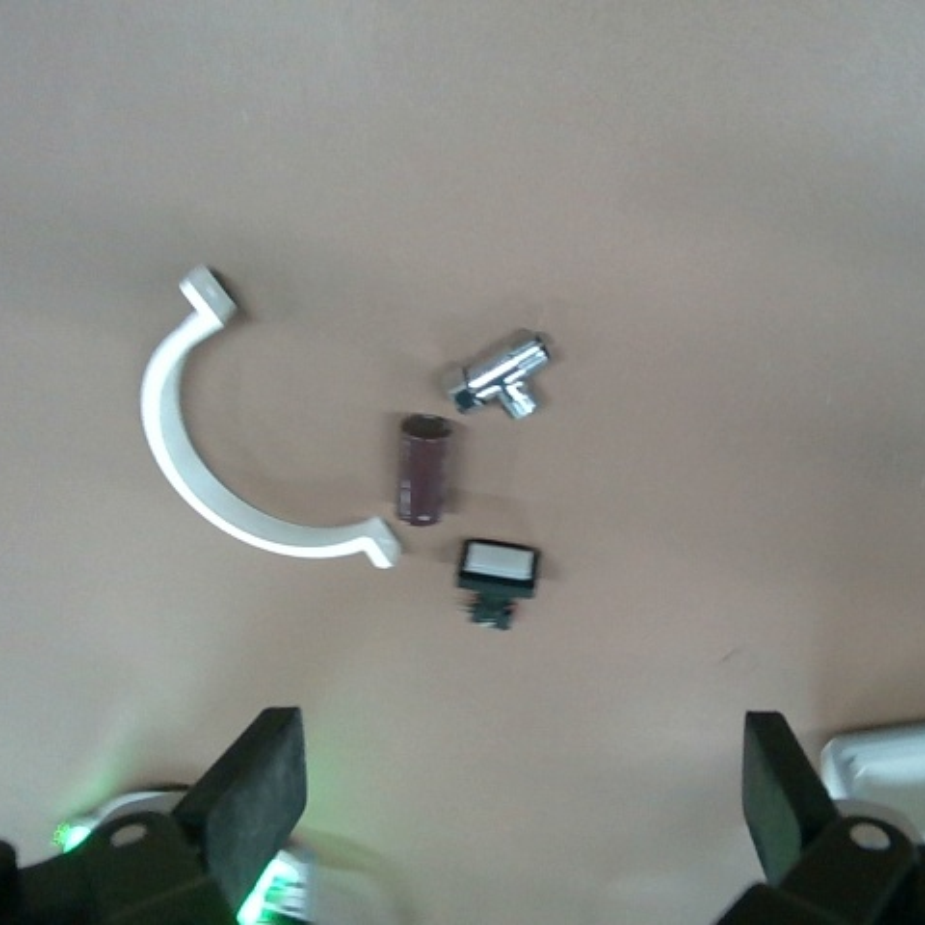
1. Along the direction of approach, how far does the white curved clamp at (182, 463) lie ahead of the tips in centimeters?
Approx. 28.3 cm
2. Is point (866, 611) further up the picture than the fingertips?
Yes
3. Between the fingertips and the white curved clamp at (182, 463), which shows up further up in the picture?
The white curved clamp at (182, 463)
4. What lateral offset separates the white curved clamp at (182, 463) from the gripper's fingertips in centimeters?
22.2 cm left
